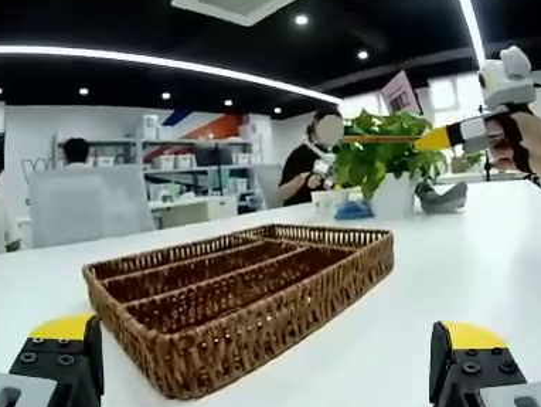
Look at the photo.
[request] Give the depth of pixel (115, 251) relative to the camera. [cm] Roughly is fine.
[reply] About 67 centimeters.
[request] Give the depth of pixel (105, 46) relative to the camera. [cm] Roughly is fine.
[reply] About 267 centimeters.
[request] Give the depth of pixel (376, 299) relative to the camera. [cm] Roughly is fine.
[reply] About 30 centimeters.
